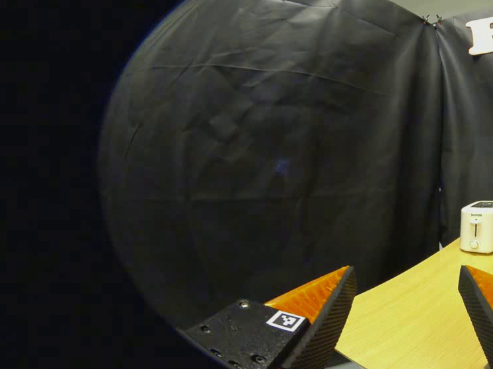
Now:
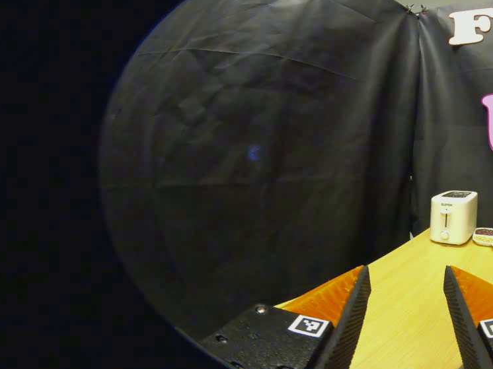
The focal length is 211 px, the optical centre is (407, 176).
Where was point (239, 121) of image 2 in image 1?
[272, 138]
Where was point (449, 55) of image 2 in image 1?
[470, 65]
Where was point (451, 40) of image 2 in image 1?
[470, 50]
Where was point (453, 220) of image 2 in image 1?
[482, 230]
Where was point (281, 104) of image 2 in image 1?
[312, 121]
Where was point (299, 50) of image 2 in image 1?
[324, 67]
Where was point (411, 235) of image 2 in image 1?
[441, 245]
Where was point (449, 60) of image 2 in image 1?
[470, 70]
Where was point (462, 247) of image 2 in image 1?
[492, 255]
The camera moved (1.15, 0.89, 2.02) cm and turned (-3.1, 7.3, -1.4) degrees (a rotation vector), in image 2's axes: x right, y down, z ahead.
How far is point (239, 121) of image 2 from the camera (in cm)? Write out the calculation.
In image 1: (272, 138)
Lens distortion: too large to triangulate
Depth by eye: about 37.1 cm
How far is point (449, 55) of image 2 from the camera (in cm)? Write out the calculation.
In image 1: (470, 65)
Lens distortion: too large to triangulate
Depth by eye: about 84.8 cm
